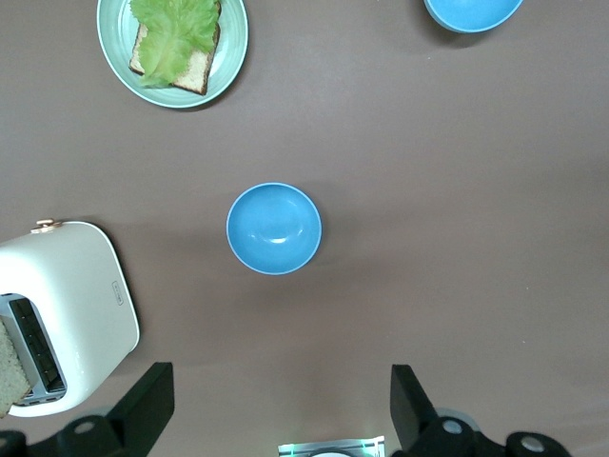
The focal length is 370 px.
the toaster lateral side relative to the gripper: left
distance from fingertips to the blue bowl at [273, 223]: 407 millimetres
forward reach from the gripper tips to the toaster: 281 millimetres
